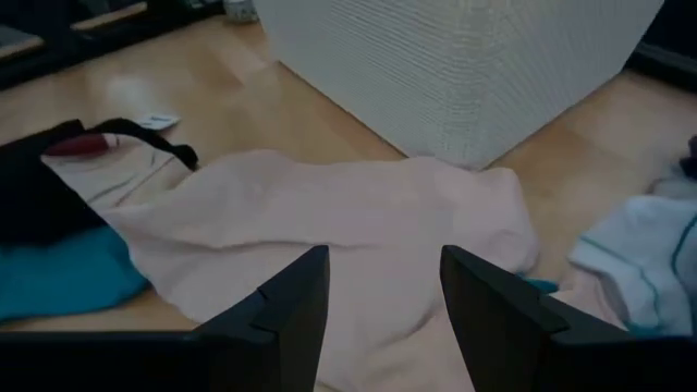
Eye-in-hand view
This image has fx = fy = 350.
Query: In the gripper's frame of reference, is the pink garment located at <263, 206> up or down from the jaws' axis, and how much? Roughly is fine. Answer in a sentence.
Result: The up/down offset of the pink garment located at <263, 206> from the tool axis, in the tool frame, is 5 centimetres down.
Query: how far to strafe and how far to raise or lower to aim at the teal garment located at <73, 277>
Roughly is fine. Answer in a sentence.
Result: Before approaching the teal garment located at <73, 277>, the arm must first move 23 centimetres to the left and 10 centimetres down.
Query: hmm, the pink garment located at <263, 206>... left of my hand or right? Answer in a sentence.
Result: Relative to the gripper, the pink garment located at <263, 206> is on the left.
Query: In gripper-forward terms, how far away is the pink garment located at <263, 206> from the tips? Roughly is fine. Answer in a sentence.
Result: The gripper's remaining advance to be level with the pink garment located at <263, 206> is 17 centimetres.
